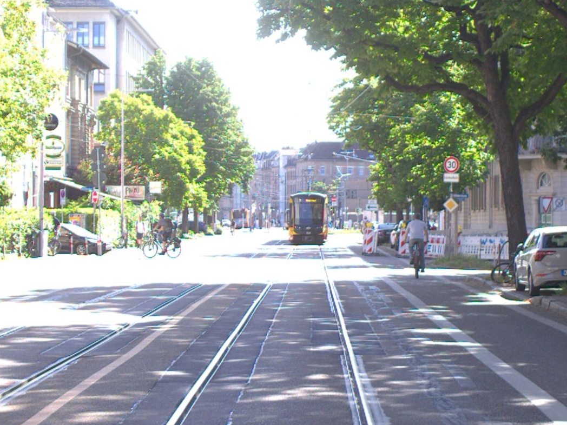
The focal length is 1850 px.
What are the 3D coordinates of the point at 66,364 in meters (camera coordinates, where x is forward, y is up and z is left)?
(19.46, -1.59, 2.29)

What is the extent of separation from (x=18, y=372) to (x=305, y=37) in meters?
32.3

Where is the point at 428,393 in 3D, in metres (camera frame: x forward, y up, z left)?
(16.64, -1.62, -1.30)

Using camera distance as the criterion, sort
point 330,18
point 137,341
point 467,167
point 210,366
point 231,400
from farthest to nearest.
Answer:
point 467,167 → point 330,18 → point 137,341 → point 210,366 → point 231,400

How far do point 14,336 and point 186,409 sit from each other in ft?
31.2

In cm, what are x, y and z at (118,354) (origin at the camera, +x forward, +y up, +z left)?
(2124, -162, 189)

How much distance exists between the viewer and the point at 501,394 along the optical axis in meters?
16.8

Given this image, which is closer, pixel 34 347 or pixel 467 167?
pixel 34 347

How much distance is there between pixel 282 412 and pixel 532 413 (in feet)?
6.79

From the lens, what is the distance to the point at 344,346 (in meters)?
22.7

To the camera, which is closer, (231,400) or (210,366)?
(231,400)

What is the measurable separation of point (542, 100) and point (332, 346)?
2805cm

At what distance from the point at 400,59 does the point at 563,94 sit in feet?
22.7

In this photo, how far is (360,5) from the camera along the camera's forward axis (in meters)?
46.7

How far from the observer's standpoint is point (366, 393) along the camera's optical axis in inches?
656

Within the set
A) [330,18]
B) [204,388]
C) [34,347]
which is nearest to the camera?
[204,388]

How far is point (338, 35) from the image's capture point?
49691mm

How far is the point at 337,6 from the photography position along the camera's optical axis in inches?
1876

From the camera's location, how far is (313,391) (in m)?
16.8

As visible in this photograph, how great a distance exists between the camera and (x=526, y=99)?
48.1m

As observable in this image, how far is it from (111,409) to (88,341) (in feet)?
27.1

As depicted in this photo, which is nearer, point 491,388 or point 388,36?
point 491,388

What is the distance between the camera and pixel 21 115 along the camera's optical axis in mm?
53940
